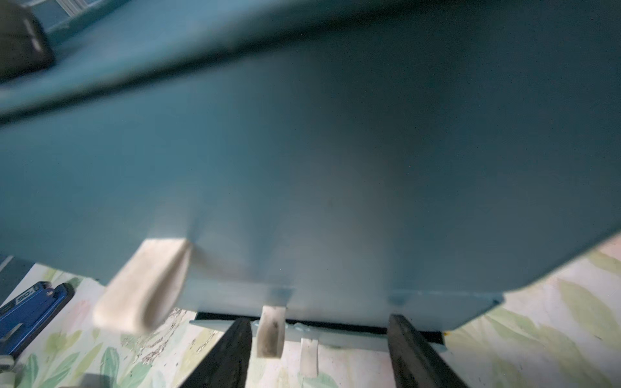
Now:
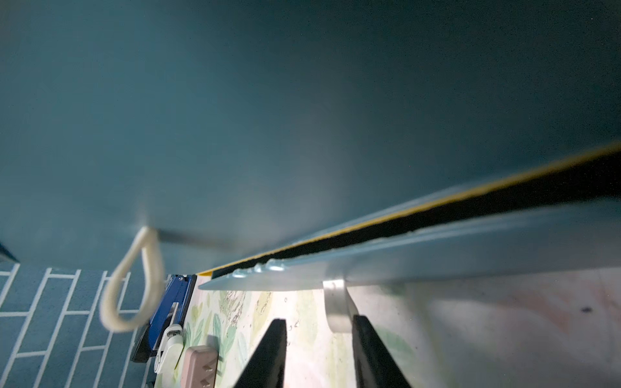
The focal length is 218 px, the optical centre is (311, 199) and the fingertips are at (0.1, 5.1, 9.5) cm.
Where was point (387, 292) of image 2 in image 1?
[327, 347]
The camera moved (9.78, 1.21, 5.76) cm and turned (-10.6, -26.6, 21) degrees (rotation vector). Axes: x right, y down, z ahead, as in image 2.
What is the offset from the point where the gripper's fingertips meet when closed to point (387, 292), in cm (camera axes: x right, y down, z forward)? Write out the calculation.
In image 1: (327, 347)
Lens distortion: small
Without the rotation = (327, 347) rotated by (10.6, 26.6, -21) degrees = (485, 282)
Parallax in x = 485 - 387 = 98 px
Pixels from centre = 485 - 311 = 174 px
Depth = (focal length · move right - pixels from centre · move ahead) / parallax = (218 · 9.78 - 174 · 5.76) / 98 = (2132.04 - 1002.24) / 98 = 1129.8 / 98 = 11.5 cm
Right of the camera ≈ 4.0 cm
Down from the camera ≈ 4.6 cm
Offset = (right, down, depth) - fingertips = (4.0, 4.6, 11.5) - (0.1, 5.1, 9.5) = (3.9, -0.5, 2.0) cm
Is that point where the fingertips would close? no
